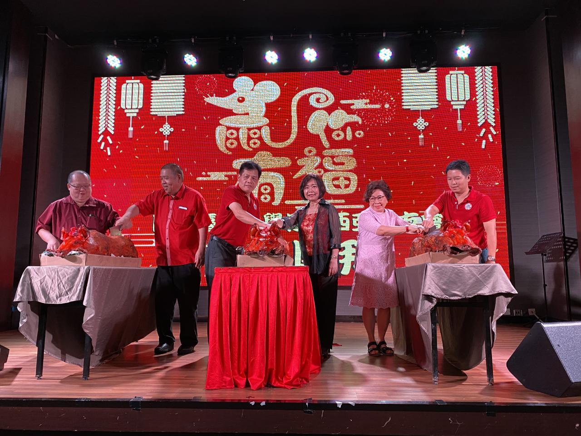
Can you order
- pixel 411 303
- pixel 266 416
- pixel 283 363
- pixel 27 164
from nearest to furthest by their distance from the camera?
pixel 266 416
pixel 283 363
pixel 411 303
pixel 27 164

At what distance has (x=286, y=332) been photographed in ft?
8.62

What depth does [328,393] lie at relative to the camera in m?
2.46

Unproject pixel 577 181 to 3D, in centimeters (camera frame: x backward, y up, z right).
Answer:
(-507, 43, 341)

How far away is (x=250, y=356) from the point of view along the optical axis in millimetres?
2635

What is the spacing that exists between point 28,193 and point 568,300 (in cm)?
725

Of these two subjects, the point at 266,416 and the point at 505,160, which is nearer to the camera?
the point at 266,416

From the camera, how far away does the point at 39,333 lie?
2.89 meters

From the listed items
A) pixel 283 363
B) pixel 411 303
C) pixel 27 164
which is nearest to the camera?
pixel 283 363

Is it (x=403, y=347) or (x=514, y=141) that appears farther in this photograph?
(x=514, y=141)

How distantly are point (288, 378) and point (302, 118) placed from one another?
4392 millimetres

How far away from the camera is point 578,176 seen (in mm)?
5055

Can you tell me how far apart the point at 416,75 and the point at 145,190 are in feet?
14.2

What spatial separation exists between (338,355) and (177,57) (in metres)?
5.18

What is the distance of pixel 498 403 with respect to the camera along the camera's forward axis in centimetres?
226

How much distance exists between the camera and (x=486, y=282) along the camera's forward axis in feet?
8.79

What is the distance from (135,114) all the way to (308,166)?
8.89ft

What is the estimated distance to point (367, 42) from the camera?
21.3ft

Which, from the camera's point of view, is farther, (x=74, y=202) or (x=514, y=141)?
(x=514, y=141)

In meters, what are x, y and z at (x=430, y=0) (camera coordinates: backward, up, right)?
(-5.68, 2.89, 1.87)

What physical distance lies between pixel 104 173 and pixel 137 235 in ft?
3.53

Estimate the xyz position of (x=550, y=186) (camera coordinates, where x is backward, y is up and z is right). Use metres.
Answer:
(-5.77, 0.42, 3.52)

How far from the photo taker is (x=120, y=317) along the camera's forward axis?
10.8 ft
